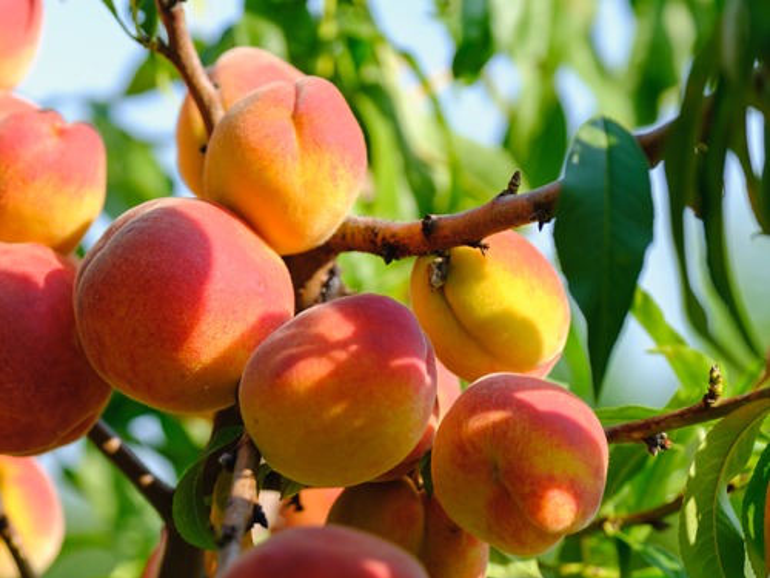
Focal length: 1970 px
Question: What's the green leaf located at (602, 231)'s width?
Answer: Just about 32 mm.

Question: How wide does the hand have to open to take the blushed peach located at (179, 302)?
Answer: 69 mm wide.

Question: How far does the green leaf located at (602, 231) lie from the point of view of this shot?
Answer: 641 mm or so.

